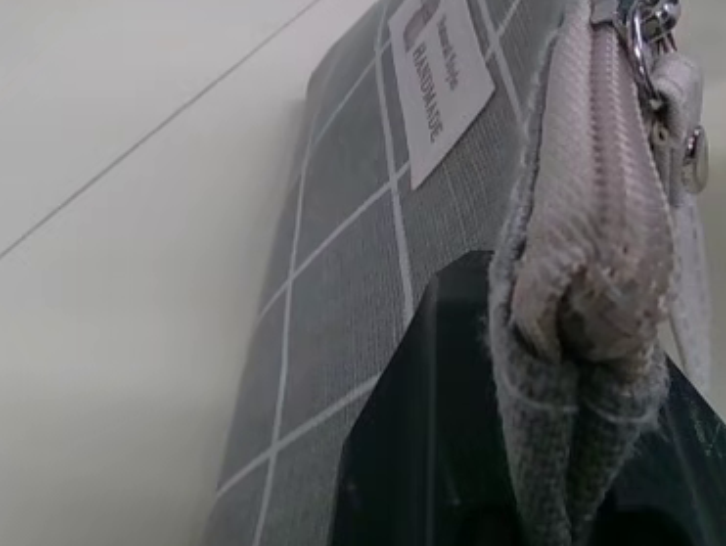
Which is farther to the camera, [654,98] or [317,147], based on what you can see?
[317,147]

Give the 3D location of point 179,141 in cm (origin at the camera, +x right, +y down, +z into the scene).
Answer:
(-6.2, -4.5, 26.7)

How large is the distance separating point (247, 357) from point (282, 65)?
148mm

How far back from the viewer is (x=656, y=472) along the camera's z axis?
0.189 ft

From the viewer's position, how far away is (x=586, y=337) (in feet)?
0.198

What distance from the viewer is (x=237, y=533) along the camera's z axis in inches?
5.60

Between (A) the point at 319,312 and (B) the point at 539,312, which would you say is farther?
(A) the point at 319,312

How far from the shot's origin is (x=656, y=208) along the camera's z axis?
0.062 m

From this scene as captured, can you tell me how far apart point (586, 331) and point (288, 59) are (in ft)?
0.828

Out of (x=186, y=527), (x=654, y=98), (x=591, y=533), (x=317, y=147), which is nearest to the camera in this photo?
(x=591, y=533)

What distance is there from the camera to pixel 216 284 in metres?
0.205

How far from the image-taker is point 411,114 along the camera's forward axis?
0.153 meters

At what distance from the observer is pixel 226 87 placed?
0.944 feet

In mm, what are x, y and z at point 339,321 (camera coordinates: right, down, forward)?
(-4, 9, 143)

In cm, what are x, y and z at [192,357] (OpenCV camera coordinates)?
(-3.9, 1.9, 18.6)

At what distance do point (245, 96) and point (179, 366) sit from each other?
126 millimetres

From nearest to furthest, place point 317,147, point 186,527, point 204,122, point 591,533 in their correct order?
point 591,533 → point 186,527 → point 317,147 → point 204,122

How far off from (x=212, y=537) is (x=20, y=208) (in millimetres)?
154

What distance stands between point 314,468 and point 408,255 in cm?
3.8

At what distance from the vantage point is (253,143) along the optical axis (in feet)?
0.836

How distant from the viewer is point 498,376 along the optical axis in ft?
0.207

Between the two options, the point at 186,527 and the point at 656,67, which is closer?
the point at 656,67

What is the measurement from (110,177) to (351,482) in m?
0.216
